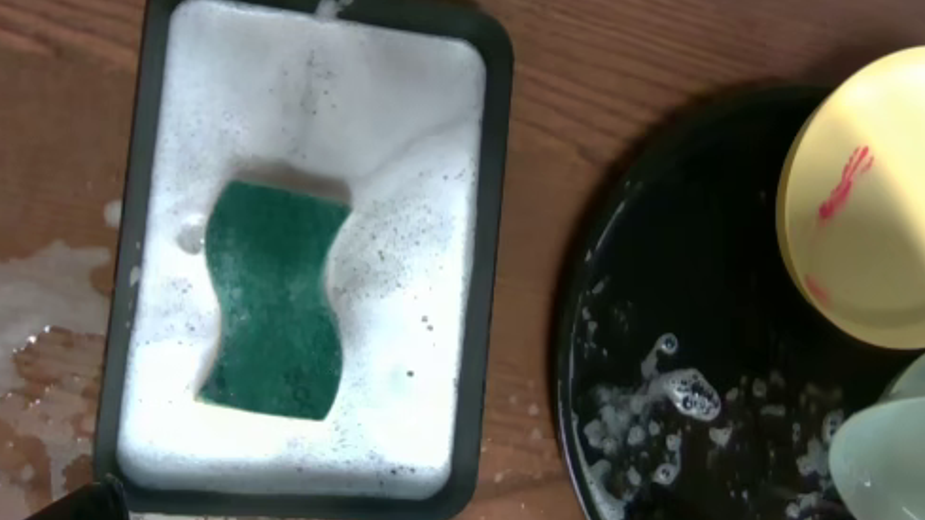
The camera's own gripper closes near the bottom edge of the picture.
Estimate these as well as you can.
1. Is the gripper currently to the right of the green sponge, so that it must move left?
yes
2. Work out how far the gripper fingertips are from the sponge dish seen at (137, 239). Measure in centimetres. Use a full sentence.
The sponge dish is located 25.5 cm from the end effector's fingertips.
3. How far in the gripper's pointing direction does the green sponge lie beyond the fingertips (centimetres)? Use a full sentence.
Projected onto the approach axis, the distance from the fingertips to the green sponge comes to 20.4 cm.
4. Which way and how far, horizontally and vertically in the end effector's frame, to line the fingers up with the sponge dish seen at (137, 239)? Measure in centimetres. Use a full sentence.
The alignment correction needed for the sponge dish seen at (137, 239) in the gripper's own frame is 12.2 cm left and 3.9 cm down.
